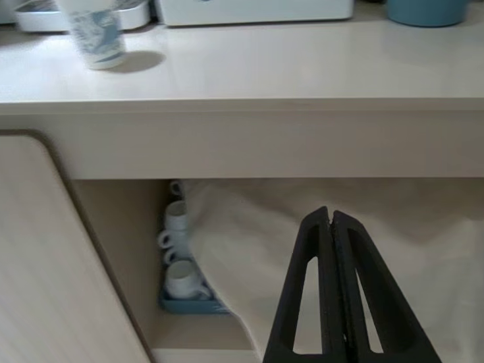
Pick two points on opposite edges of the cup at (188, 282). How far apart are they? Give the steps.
Physical span ≈ 7.6 cm
Edges: (188, 260), (188, 299)
Span in the image = 299 - 260 = 39 px
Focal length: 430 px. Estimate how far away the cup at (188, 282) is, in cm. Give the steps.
Depth = focal length × physical span / span in the image = 430 × 7.6 / 39 = 83.8 cm
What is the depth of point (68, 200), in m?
0.54
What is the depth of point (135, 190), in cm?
73.8
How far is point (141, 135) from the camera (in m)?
0.49
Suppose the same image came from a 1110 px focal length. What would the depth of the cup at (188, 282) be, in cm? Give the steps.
Depth = focal length × physical span / span in the image = 1110 × 7.6 / 39 = 216.3 cm
